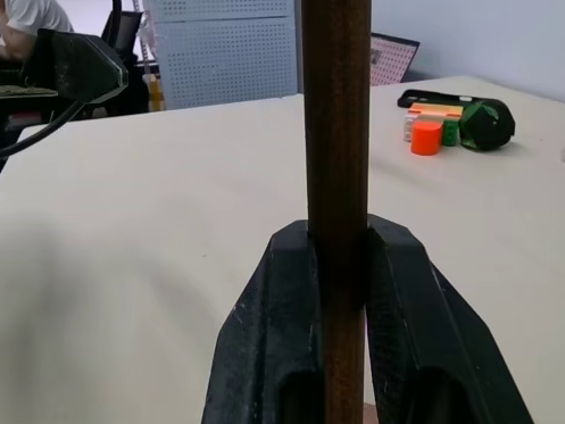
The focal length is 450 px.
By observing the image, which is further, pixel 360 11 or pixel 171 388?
pixel 171 388

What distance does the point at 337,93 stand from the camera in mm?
76

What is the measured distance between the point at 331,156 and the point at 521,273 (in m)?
0.275

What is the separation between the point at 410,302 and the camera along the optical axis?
6.8cm

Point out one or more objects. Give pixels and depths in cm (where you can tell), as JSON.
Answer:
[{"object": "person", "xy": [0, 0]}, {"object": "rod", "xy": [337, 90], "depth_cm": 7.6}]

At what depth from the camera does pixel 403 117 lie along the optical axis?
62.4 centimetres

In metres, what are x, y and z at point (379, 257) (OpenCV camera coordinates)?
(0.018, 0.008, 0.083)

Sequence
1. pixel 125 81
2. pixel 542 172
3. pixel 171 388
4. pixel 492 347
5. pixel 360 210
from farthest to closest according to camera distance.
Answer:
pixel 542 172 > pixel 171 388 > pixel 125 81 > pixel 360 210 > pixel 492 347

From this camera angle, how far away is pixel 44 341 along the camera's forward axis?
266mm

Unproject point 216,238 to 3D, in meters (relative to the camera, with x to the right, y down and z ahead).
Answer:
(-0.052, 0.020, 0.358)

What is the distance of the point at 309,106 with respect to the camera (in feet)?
0.260

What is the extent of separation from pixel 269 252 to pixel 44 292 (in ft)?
0.912

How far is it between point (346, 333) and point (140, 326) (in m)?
0.206

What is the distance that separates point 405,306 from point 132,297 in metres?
0.262

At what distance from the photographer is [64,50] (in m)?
0.190

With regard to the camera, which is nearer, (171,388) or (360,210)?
(360,210)

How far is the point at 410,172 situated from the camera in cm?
46.2

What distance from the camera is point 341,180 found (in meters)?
0.081
